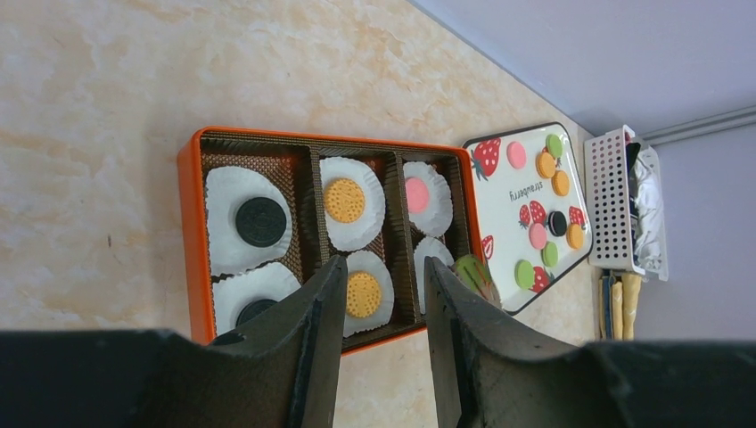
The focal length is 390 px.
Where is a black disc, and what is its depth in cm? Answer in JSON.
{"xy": [260, 218], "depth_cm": 35.1}
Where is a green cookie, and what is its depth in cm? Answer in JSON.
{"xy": [554, 149], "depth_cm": 72.4}
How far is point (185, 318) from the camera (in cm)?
31.5
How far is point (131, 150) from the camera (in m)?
0.31
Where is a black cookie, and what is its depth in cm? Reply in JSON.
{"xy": [557, 222], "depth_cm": 69.9}
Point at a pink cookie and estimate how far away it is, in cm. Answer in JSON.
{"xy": [515, 151], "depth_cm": 64.2}
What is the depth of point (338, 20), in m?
0.45
